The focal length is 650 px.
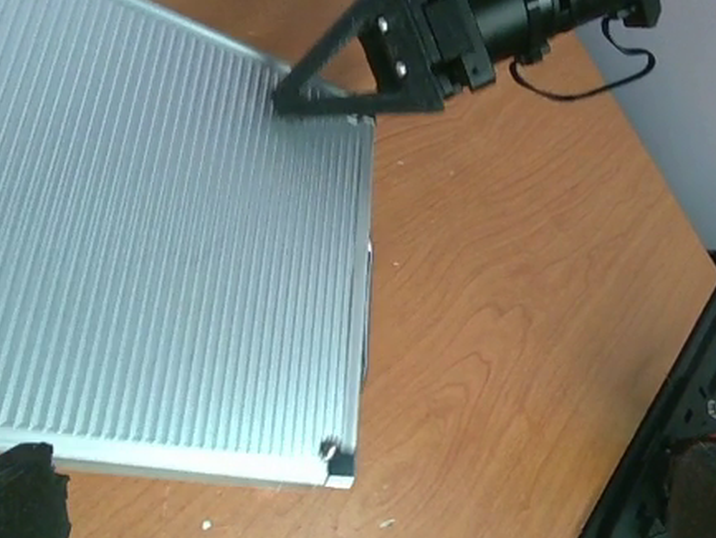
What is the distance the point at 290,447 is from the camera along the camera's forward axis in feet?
0.86

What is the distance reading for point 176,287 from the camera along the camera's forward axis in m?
0.28

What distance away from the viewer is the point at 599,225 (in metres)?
0.56

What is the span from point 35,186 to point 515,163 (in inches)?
14.56

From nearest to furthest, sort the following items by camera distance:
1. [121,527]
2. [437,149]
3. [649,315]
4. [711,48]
[121,527] < [437,149] < [649,315] < [711,48]

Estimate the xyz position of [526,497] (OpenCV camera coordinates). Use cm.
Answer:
(11.1, 15.0, 42.8)

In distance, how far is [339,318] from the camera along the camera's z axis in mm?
300

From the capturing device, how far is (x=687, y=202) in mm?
717

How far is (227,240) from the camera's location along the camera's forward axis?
0.29 metres

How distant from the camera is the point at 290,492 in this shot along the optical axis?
1.108ft

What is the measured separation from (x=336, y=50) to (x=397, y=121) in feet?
0.55

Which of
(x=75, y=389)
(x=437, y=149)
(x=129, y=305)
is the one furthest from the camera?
(x=437, y=149)

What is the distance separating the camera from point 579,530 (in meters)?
0.45

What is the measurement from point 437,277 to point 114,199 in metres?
0.23

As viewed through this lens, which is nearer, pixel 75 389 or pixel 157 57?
pixel 75 389

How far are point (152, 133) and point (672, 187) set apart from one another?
0.62 meters

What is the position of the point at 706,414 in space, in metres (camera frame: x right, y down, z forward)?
(0.302, 0.126, 0.560)

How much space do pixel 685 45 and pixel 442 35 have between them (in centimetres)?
47.1

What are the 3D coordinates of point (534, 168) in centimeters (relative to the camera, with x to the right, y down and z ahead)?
(14.6, -8.4, 53.3)

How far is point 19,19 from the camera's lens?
270 mm

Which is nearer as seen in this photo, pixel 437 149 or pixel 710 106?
pixel 437 149

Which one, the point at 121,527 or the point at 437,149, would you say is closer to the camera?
the point at 121,527

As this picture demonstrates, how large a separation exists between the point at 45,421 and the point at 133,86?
0.15 meters
